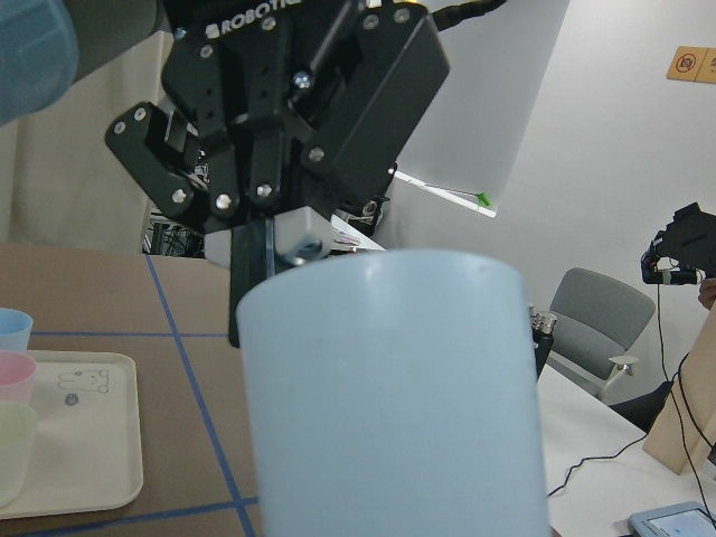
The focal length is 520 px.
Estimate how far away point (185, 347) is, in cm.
88.9
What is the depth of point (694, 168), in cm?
233.3
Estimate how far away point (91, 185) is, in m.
1.642
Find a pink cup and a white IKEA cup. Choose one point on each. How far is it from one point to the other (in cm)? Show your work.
Pink cup: pixel (18, 366), depth: about 60.9 cm
White IKEA cup: pixel (392, 377), depth: about 12.1 cm
Offset across the image: about 42.0 cm
Depth offset = 60.9 - 12.1 = 48.8 cm
Distance = sqrt(offset across the image^2 + depth offset^2) = sqrt(42.0^2 + 48.8^2) = 64.4 cm
